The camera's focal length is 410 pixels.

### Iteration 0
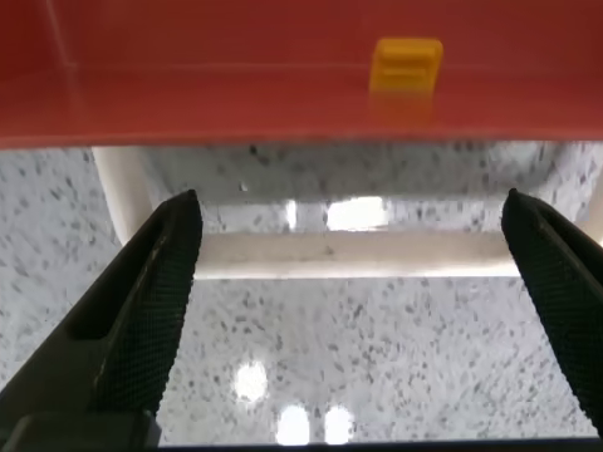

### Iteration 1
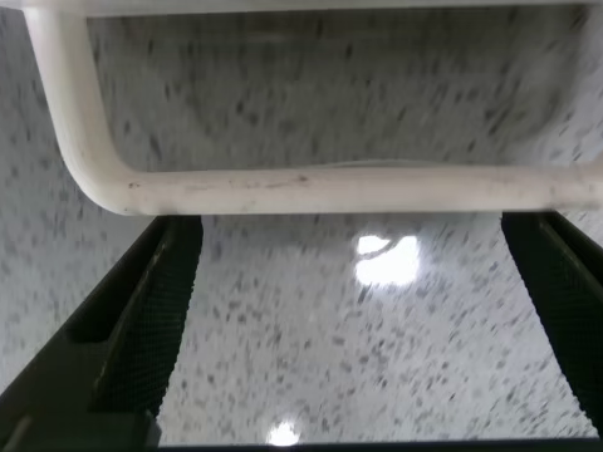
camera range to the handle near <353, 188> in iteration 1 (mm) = 92
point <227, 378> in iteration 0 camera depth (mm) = 190
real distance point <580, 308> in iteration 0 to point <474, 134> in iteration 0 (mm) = 42
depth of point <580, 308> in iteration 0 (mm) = 80
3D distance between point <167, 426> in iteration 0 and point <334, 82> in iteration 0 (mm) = 184
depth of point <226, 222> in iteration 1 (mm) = 148
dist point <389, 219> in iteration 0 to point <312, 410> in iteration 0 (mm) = 110
